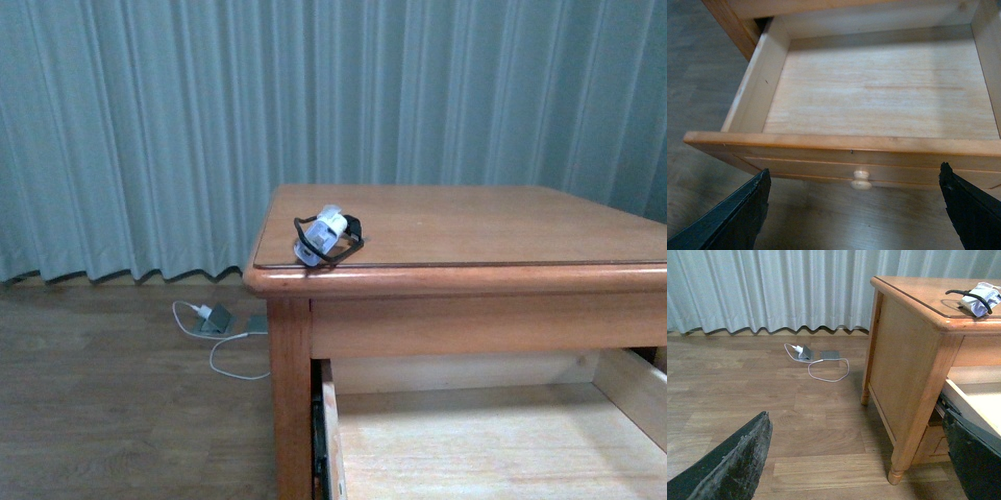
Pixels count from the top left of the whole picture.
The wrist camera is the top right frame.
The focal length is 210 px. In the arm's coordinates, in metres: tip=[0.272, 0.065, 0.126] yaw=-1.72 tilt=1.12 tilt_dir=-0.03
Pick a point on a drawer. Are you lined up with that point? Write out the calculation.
Drawer: at (839, 142)
Where the gripper would land, going straight down: (882, 243)
Offset right in the picture ≈ -0.018 m
Offset up in the picture ≈ 0.054 m
Picture right, in the arm's axes = (cos(yaw), sin(yaw)) = (cos(-1.72), sin(-1.72)) = (-0.149, -0.989)
Picture up, in the arm's axes = (-sin(yaw), cos(yaw)) = (0.989, -0.149)
Move = offset right × picture right + offset up × picture up = -0.018 × (-0.149, -0.989) + 0.054 × (0.989, -0.149) = (0.056, 0.010) m
Target = tip + move = (0.272, 0.065) + (0.056, 0.010) = (0.328, 0.075) m
Distance to move = √(0.056² + 0.010²) = 0.057 m
Lined up (within 0.02 m)? 0.057 ≥ 0.02, so no
